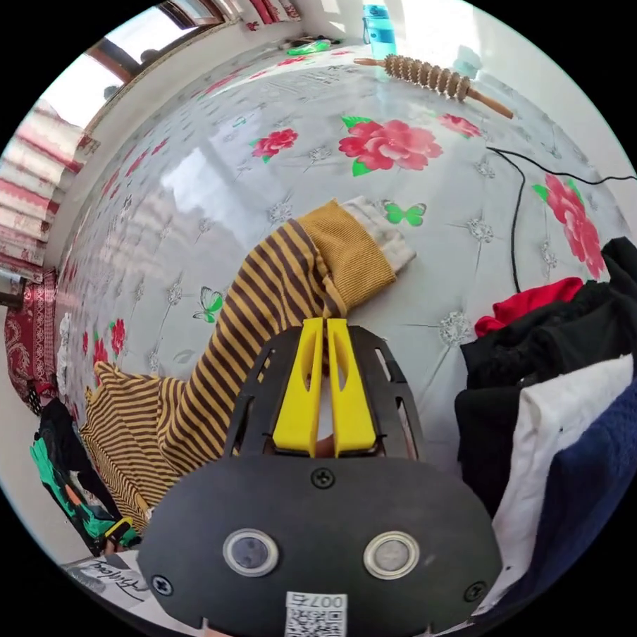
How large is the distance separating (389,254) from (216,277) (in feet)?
0.660

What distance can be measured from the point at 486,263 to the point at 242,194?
323 millimetres

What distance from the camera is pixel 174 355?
229mm

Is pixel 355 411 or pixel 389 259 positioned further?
pixel 389 259

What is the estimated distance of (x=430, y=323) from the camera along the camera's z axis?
16.8cm

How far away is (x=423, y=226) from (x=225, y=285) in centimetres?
23.5

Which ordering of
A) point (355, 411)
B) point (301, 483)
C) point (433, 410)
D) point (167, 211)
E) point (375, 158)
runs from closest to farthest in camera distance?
point (301, 483) < point (355, 411) < point (433, 410) < point (375, 158) < point (167, 211)

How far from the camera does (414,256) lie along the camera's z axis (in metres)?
0.172

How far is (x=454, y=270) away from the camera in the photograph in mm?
169

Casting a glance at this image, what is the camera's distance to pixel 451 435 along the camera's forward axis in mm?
146

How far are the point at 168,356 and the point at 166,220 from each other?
0.833ft

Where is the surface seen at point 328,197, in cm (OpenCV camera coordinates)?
(1.2, -14.3, 21.1)

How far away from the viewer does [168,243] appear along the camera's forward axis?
0.870ft

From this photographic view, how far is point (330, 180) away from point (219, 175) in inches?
8.04

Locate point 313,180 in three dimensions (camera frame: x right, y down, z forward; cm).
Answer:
(-0.6, -17.7, 22.0)

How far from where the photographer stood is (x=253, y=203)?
233 mm

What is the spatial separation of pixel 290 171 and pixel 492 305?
295 mm

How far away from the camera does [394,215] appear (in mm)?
191

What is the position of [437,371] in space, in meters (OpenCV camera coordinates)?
(0.111, 0.048, 0.160)

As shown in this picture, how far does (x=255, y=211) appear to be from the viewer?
230mm

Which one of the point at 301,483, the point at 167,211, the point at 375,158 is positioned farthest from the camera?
the point at 167,211

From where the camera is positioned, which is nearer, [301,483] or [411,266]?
[301,483]
